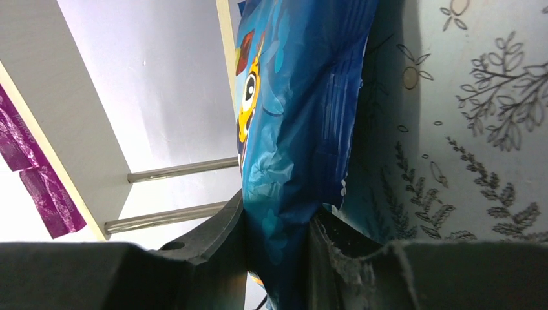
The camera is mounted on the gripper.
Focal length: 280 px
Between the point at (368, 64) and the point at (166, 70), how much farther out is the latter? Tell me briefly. 583 mm behind.
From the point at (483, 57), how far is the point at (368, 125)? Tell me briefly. approx 67 mm
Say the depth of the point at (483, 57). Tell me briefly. Somewhere near 66 mm.
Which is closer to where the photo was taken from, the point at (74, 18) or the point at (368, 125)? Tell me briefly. the point at (368, 125)
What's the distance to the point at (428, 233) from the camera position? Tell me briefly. Approximately 99 mm.
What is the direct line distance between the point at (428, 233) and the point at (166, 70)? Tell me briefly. approx 738 mm
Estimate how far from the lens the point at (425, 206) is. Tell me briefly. 98 mm from the camera.
